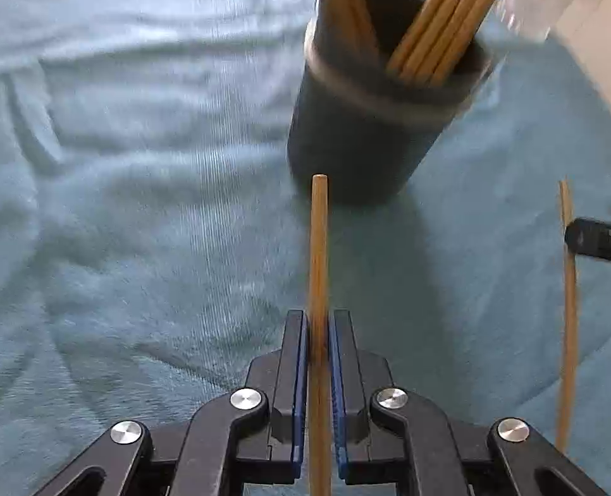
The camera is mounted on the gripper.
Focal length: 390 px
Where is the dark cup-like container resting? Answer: On the blue-green cloth
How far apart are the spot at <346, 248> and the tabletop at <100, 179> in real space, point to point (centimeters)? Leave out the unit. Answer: 14.6
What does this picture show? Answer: A robot gripper is positioned around a thin wooden stick on a wrinkled blue-green cloth, with a dark container of more sticks and another stick nearby.
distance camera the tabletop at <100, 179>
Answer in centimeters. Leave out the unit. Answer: 19.8
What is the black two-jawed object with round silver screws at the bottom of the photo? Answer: It is the robot's gripper.
